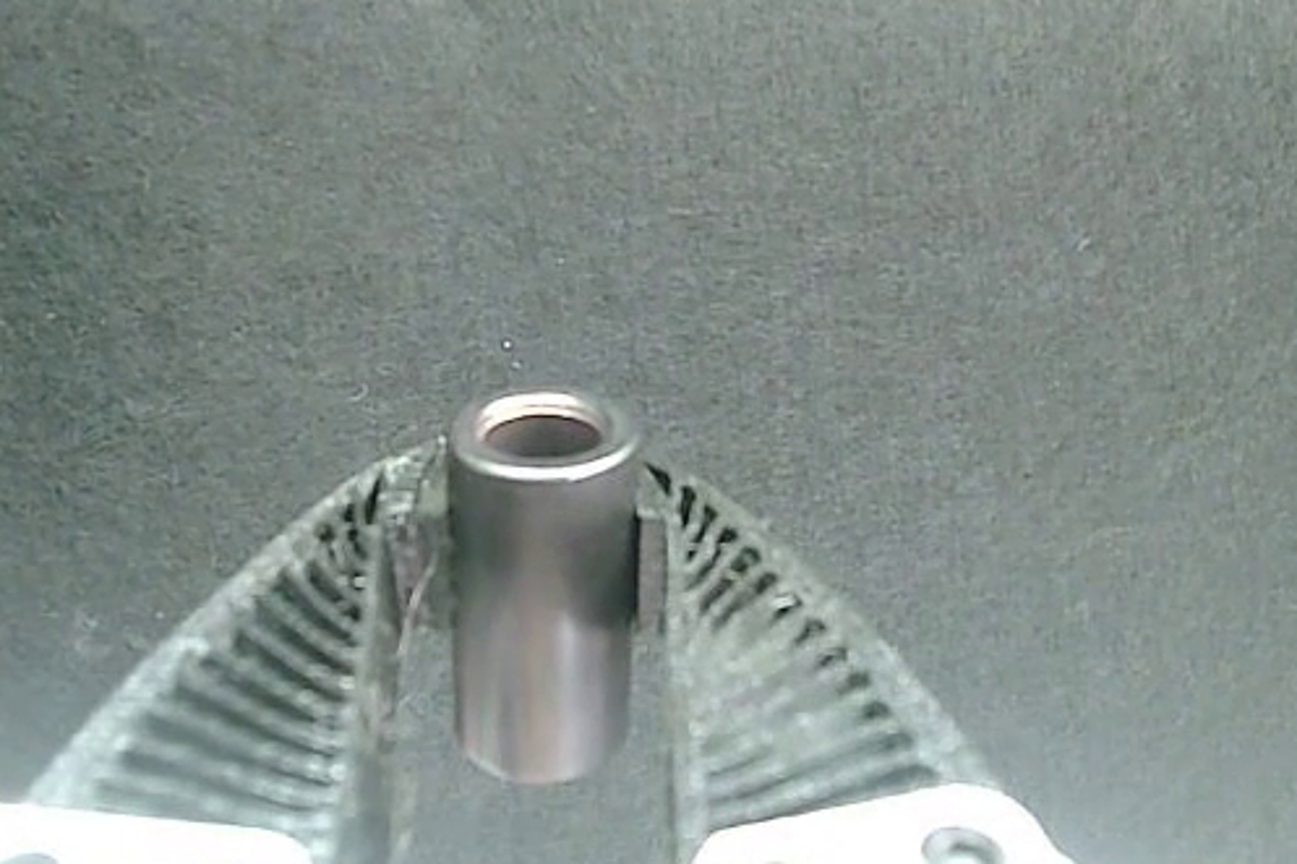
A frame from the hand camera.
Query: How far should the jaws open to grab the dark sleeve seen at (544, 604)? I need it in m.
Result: Looks like 0.020 metres.
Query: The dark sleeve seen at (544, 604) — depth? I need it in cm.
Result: Maybe 12.1 centimetres.
